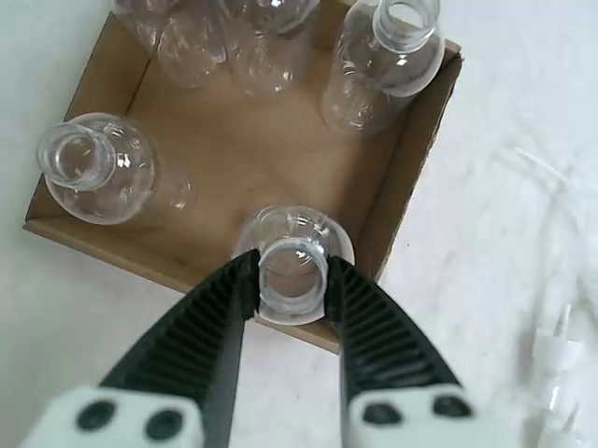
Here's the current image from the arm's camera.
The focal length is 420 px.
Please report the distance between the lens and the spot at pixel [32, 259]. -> That's 23.6 cm.
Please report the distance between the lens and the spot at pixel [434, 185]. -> That's 26.1 cm.
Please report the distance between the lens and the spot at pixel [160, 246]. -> That's 24.0 cm.
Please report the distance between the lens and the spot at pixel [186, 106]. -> That's 24.7 cm.
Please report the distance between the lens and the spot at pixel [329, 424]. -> That's 24.5 cm.
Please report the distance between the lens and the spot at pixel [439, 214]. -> That's 26.0 cm.
